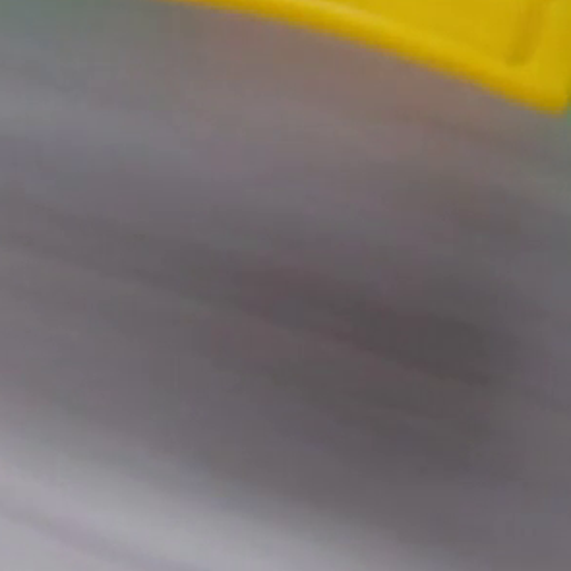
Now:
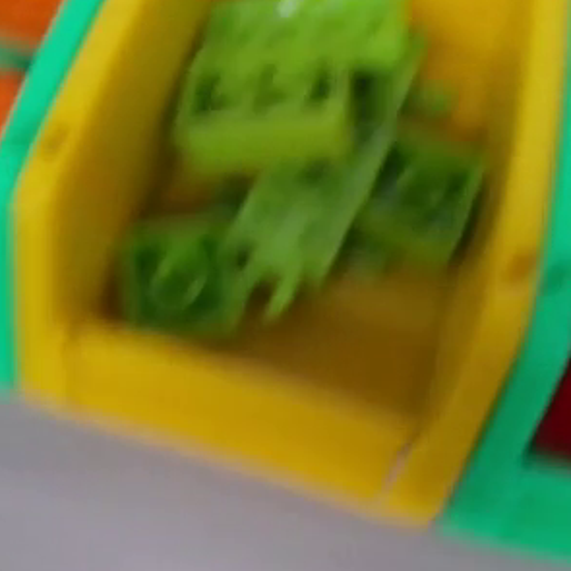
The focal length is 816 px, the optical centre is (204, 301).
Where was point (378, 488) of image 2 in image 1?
[512, 59]
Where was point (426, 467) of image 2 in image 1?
[564, 25]
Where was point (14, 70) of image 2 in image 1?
out of view
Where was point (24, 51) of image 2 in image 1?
out of view
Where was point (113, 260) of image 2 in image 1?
out of view
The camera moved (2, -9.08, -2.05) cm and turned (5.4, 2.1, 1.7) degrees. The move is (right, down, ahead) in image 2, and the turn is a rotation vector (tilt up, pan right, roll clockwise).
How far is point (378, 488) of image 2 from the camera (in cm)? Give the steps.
In image 1: (512, 59)
Lens distortion: too large to triangulate
Depth by eye ≈ 20.3 cm
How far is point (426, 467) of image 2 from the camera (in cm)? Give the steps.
In image 1: (564, 25)
Lens distortion: too large to triangulate
Depth by eye ≈ 19.3 cm
